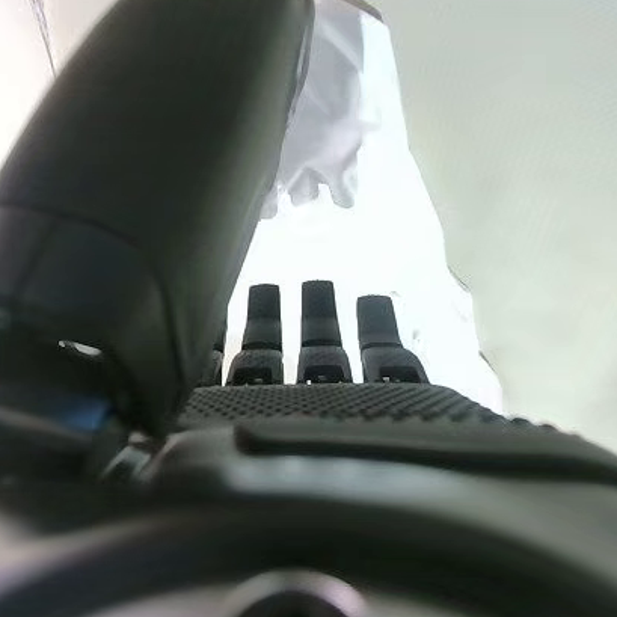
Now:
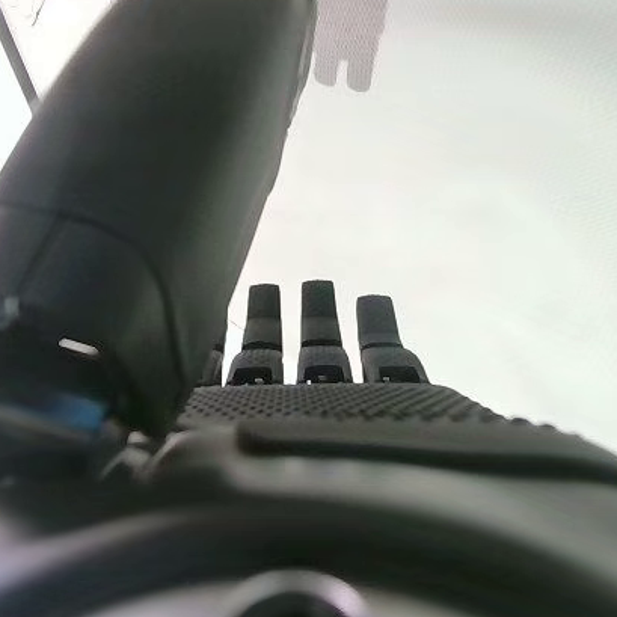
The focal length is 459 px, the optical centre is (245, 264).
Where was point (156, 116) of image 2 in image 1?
on the gripper
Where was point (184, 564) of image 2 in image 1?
on the gripper
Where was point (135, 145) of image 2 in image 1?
on the gripper
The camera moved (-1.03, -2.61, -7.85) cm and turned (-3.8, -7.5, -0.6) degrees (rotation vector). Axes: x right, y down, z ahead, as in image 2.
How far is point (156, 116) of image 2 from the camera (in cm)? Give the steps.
Match in image 1: it moves with the camera, so can't triangulate
Depth ≈ 6.1 cm
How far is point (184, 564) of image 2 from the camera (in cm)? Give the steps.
Match in image 1: it moves with the camera, so can't triangulate
Depth ≈ 5.1 cm
